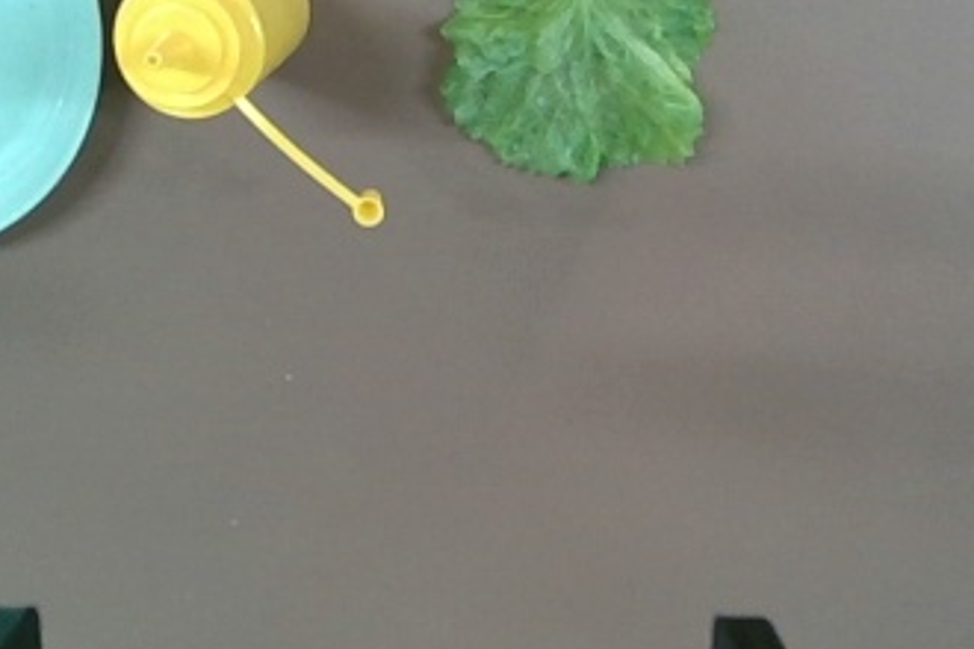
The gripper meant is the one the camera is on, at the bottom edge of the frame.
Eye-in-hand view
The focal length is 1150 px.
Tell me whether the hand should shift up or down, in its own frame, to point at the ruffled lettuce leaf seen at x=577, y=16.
Up.
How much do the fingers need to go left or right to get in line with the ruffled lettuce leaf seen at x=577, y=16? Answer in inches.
Right: 2.4 inches.
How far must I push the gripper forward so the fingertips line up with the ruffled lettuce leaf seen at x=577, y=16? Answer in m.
About 0.322 meters.
